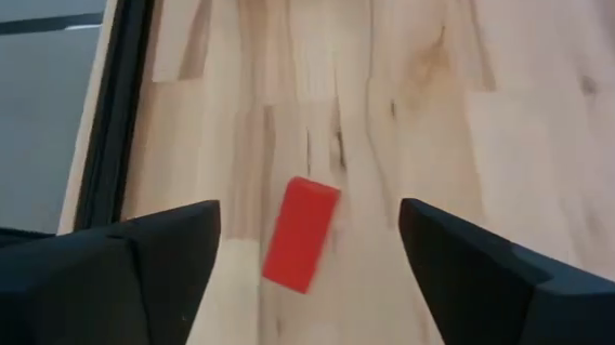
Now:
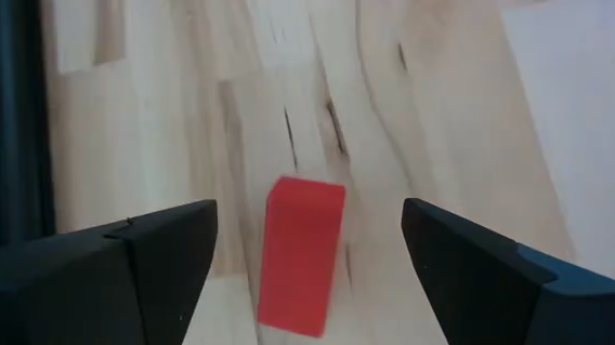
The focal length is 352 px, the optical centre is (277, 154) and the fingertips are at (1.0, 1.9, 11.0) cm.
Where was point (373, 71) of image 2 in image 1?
[372, 116]
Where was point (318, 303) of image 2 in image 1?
[309, 265]
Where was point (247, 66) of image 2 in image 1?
[286, 99]
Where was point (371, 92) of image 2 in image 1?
[369, 130]
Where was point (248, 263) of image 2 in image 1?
[262, 234]
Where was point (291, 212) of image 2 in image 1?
[299, 203]
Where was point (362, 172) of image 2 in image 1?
[354, 181]
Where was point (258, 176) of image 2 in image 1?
[280, 175]
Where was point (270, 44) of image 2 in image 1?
[305, 88]
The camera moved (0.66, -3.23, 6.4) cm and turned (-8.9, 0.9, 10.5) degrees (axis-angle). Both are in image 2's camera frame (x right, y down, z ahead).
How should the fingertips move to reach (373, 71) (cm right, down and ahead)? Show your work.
In image 1: (372, 116)
Lens distortion: small
With the camera's turn undone = (372, 116) rotated by (8.9, -0.9, -10.5) degrees = (355, 43)
Disparity in y = 43 - 71 = -28 px
Pixels from centre = 43 - 154 = -111 px
Depth = (focal length * move down - pixels from centre * move ahead) / disparity = (352 * (-3.23) - (-111) * 6.4) / (-28) = (-1136.96 - (-710.4)) / (-28) = -426.56 / (-28) = 15.2 cm
Right of the camera = (x - centre x) * depth / focal length = (373 - 277) * 15.2 / 352 = 4.1 cm
Down from the camera = (y - centre y) * depth / focal length = (71 - 154) * 15.2 / 352 = -3.6 cm
Offset = (right, down, depth) - fingertips = (4.1, -3.6, 15.2) - (1.0, 1.9, 11.0) = (3.1, -5.5, 4.2) cm
If I closed now, would that point be between the fingertips? no
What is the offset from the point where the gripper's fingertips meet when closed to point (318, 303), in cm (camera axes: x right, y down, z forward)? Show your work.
In image 1: (309, 265)
Lens distortion: small
With the camera's turn undone = (309, 265) rotated by (8.9, -0.9, -10.5) degrees = (317, 201)
Disparity in y = 201 - 303 = -102 px
Pixels from centre = 201 - 154 = 47 px
Depth = (focal length * move down - pixels from centre * move ahead) / disparity = (352 * (-3.23) - 47 * 6.4) / (-102) = (-1136.96 - 300.8) / (-102) = -1437.76 / (-102) = 14.1 cm
Right of the camera = (x - centre x) * depth / focal length = (318 - 277) * 14.1 / 352 = 1.6 cm
Down from the camera = (y - centre y) * depth / focal length = (303 - 154) * 14.1 / 352 = 6.0 cm
Offset = (right, down, depth) - fingertips = (1.6, 6.0, 14.1) - (1.0, 1.9, 11.0) = (0.6, 4.1, 3.1) cm
If I closed now, would that point be between the fingertips? no
